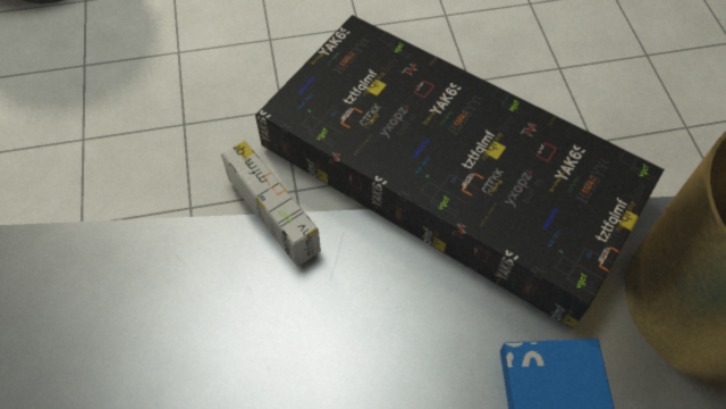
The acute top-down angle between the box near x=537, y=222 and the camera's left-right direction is 34°.
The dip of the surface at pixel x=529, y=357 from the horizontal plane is 0°.
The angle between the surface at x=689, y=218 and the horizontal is 90°.
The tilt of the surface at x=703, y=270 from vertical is 0°.
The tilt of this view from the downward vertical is 31°.
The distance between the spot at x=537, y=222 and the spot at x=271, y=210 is 12cm.
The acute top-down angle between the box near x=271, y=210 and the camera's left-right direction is 53°.
